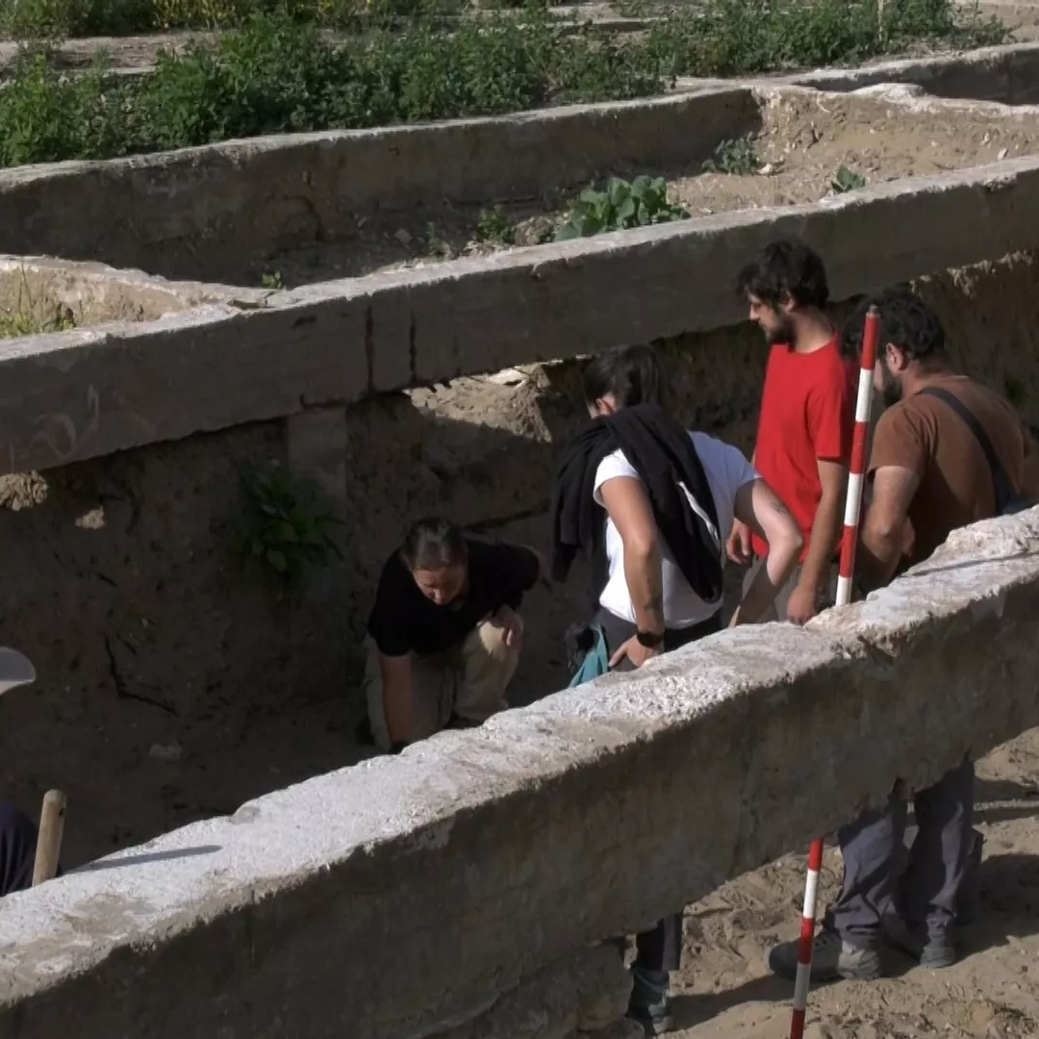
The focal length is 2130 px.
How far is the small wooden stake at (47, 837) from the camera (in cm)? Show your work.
Edges: (53, 789), (43, 882)
True size ≈ 13.7 cm
Size in the image = √((53 - 43)² + (882 - 789)²) = 94 px
Distance from the camera = focal length × true size / size in the image = 2130 × 13.7 / 94 = 310.4 cm
